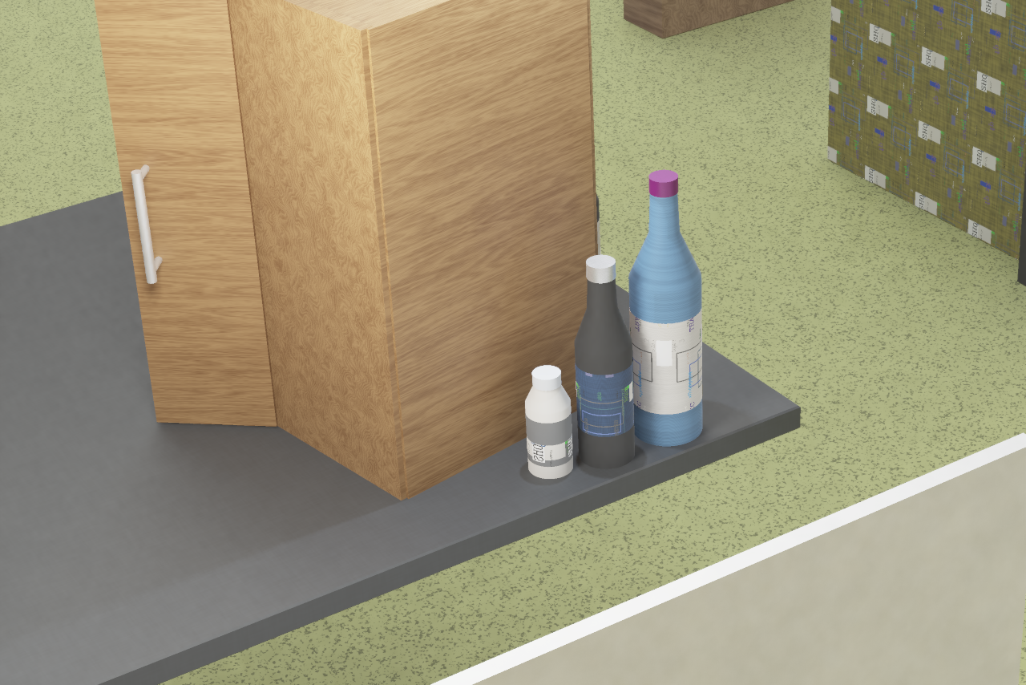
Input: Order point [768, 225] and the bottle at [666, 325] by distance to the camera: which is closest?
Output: bottle at [666, 325]
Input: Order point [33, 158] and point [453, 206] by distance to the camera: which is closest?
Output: point [453, 206]
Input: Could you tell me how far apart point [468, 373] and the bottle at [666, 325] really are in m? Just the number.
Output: 0.21
